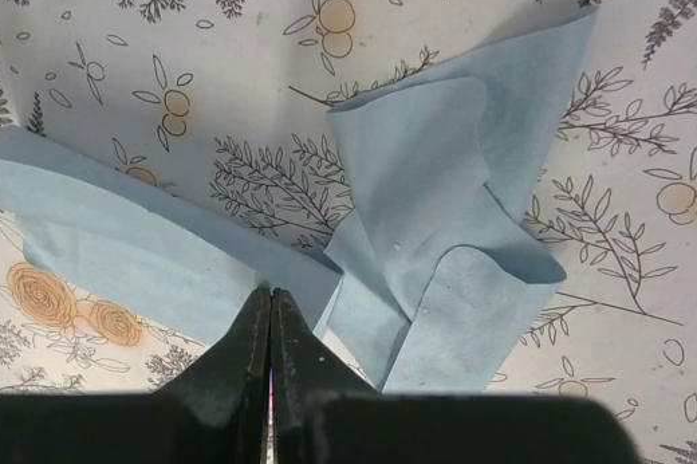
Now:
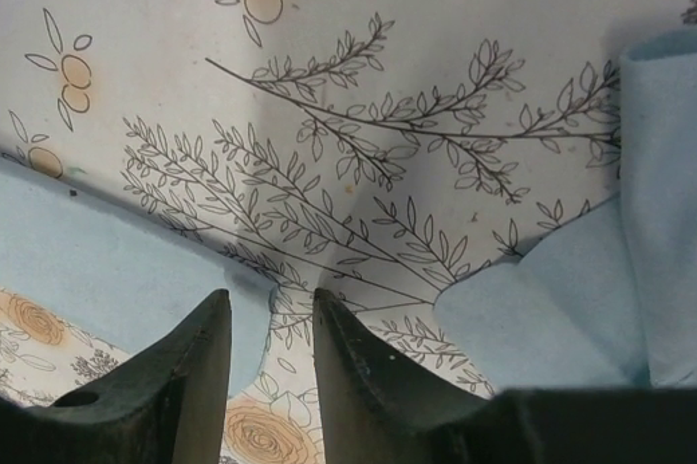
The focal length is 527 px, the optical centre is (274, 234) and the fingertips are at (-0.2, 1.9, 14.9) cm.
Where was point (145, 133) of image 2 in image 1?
[233, 149]
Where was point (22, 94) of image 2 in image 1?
[126, 124]
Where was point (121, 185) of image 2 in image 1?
[208, 194]
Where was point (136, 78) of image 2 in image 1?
[228, 105]
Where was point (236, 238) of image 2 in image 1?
[308, 230]
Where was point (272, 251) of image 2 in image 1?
[338, 238]
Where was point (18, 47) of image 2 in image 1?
[127, 86]
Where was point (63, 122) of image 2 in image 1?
[161, 145]
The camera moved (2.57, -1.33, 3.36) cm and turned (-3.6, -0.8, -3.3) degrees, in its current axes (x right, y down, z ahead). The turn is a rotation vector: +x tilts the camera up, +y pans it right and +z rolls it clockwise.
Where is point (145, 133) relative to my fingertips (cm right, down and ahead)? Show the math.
Match in image 1: (233, 149)
Lens distortion: small
With the camera's turn undone = (233, 149) rotated by (3.6, 0.8, 3.3) degrees = (246, 113)
Shift in x = 246 - 145 = 101 px
Pixels from centre = 246 - 274 = -28 px
Depth = (focal length * move right - pixels from centre * move ahead) / shift = (527 * 2.57 - (-28) * 3.36) / 101 = (1354.39 - (-94.08)) / 101 = 1448.47 / 101 = 14.3 cm
Right of the camera = (x - centre x) * depth / focal length = (145 - 274) * 14.3 / 527 = -3.5 cm
Down from the camera = (y - centre y) * depth / focal length = (133 - 234) * 14.3 / 527 = -2.7 cm
Offset = (right, down, depth) - fingertips = (-3.5, -2.7, 14.3) - (-0.2, 1.9, 14.9) = (-3.3, -4.6, -0.6) cm
Would the fingertips close on that exact spot? no
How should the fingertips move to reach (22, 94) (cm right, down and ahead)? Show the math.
Match in image 1: (126, 124)
Lens distortion: small
With the camera's turn undone = (126, 124) rotated by (3.6, 0.8, 3.3) degrees = (139, 81)
Shift in x = 139 - 22 = 117 px
Pixels from centre = 139 - 274 = -135 px
Depth = (focal length * move right - pixels from centre * move ahead) / shift = (527 * 2.57 - (-135) * 3.36) / 117 = (1354.39 - (-453.6)) / 117 = 1807.99 / 117 = 15.5 cm
Right of the camera = (x - centre x) * depth / focal length = (22 - 274) * 15.5 / 527 = -7.4 cm
Down from the camera = (y - centre y) * depth / focal length = (94 - 234) * 15.5 / 527 = -4.1 cm
Offset = (right, down, depth) - fingertips = (-7.4, -4.1, 15.5) - (-0.2, 1.9, 14.9) = (-7.2, -6.0, 0.6) cm
Would the fingertips close on that exact spot? no
